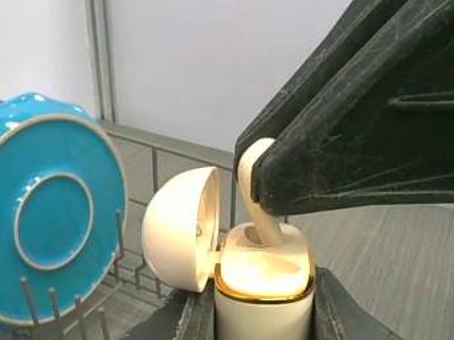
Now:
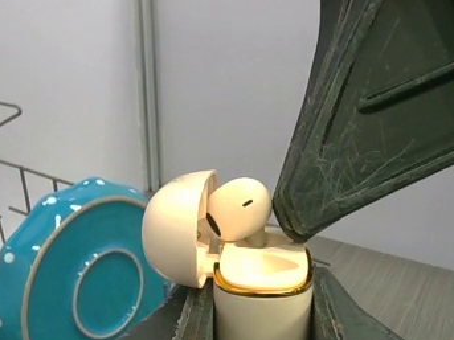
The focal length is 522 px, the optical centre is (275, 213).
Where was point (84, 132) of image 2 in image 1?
[25, 53]
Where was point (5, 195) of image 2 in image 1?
out of view
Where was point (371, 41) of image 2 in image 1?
moved
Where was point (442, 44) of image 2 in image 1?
moved
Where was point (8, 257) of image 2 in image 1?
out of view
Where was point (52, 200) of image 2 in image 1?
out of view
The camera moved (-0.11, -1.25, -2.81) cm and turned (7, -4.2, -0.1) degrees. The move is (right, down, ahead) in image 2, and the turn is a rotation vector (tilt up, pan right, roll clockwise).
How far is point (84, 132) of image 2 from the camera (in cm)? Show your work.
In image 1: (25, 53)
Lens distortion: small
With the camera's turn undone = (25, 53) rotated by (-7, 4.2, 0.1) degrees = (77, 124)
Shift in y = 124 − 132 = -8 px, too small to triangulate
Depth by eye ≈ 87.8 cm
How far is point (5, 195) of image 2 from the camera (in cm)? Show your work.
In image 1: out of view, so can't triangulate
Depth by eye ≈ 77.0 cm
